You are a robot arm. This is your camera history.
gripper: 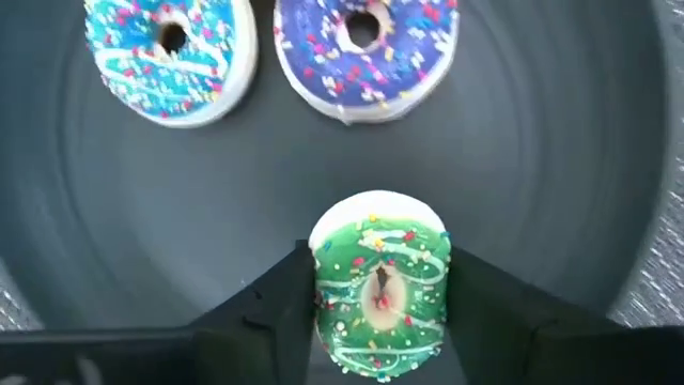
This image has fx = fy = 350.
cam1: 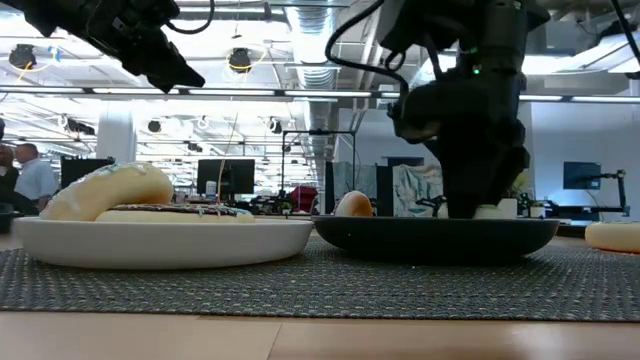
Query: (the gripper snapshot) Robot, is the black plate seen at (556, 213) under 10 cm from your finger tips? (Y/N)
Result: Y
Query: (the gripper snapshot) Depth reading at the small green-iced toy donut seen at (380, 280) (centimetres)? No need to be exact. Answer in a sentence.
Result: It's about 9 cm away.
